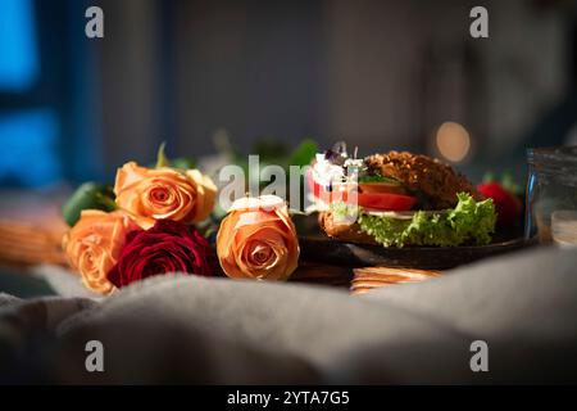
the red strawberry located at (503, 202) vs the lettuce leaf located at (432, 225) farther:
red strawberry
depth separation the spot at (314, 312) to the food on tray located at (398, 201) (millimetres):
185
distance from camera to the tomato slice located at (363, 197) (millimetres):
796
the spot at (278, 230) z-depth (millimetres):
763
the spot at (180, 292) distance from viewpoint (millimetres):
623
estimated depth of the spot at (431, 252) (millimetres):
769
